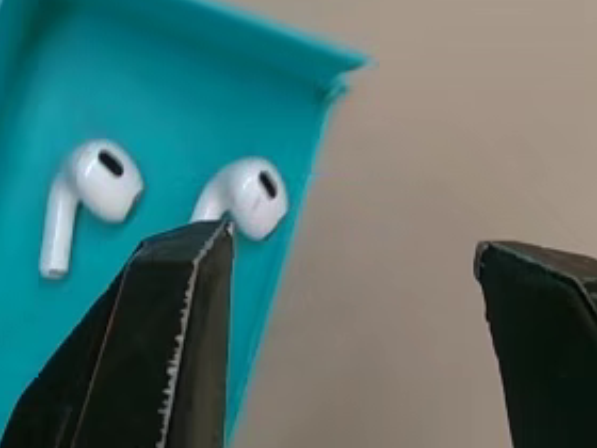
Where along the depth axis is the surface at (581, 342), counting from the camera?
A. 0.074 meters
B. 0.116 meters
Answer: A. 0.074 meters
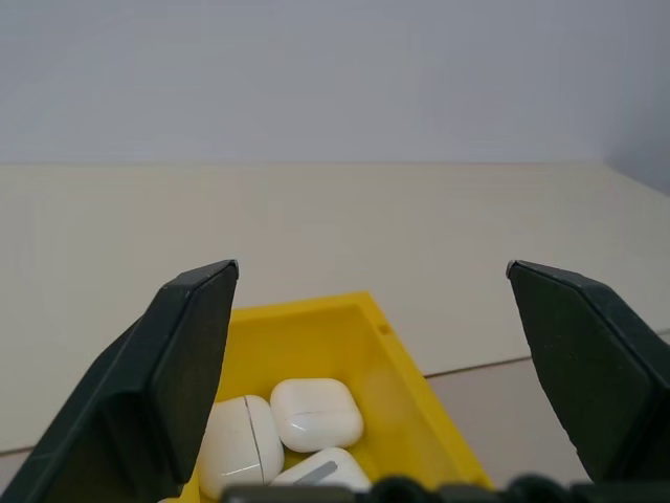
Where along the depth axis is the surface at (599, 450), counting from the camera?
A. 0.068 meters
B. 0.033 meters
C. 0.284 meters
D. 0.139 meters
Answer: A. 0.068 meters
